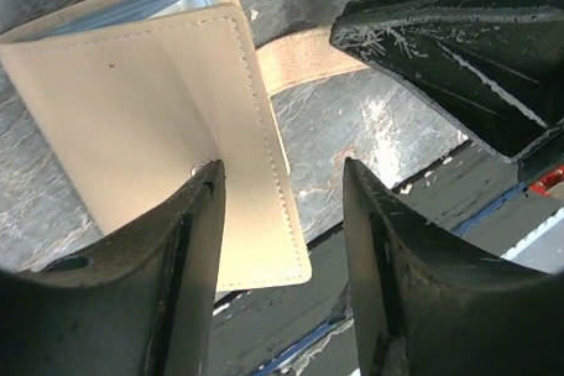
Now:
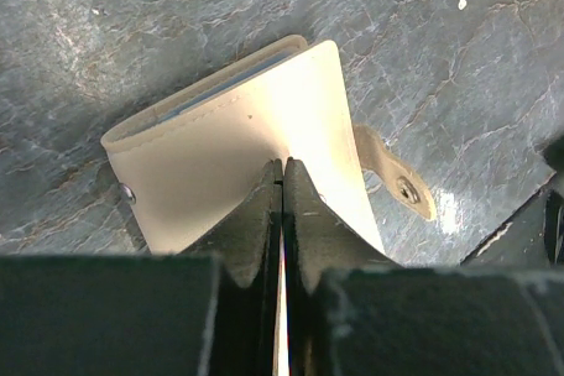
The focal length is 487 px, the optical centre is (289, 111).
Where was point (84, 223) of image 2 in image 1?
[4, 116]
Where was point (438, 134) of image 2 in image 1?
hidden
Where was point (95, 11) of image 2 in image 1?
out of view
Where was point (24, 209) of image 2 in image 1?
out of view
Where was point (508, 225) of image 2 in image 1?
hidden
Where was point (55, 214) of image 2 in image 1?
out of view
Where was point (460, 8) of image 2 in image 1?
out of view
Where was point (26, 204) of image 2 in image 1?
out of view
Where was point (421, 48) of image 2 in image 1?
out of view
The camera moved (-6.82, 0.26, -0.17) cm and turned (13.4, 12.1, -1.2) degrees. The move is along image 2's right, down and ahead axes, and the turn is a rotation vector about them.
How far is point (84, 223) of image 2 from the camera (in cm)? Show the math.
In image 1: (4, 116)
Lens distortion: small
With the camera's turn undone = (4, 116) rotated by (-13.4, -12.1, 1.2) degrees = (-171, 235)
Disparity in x = -171 - 84 = -255 px
Pixels from centre = -171 - 289 = -460 px
Depth = (focal length * move right - pixels from centre * move ahead) / disparity = (487 * (-6.82) - (-460) * (-0.17)) / (-255) = (-3321.34 - 78.2) / (-255) = -3399.54 / (-255) = 13.3 cm
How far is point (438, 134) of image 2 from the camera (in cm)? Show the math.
In image 1: hidden, so can't triangulate
Estimated depth: about 24.0 cm
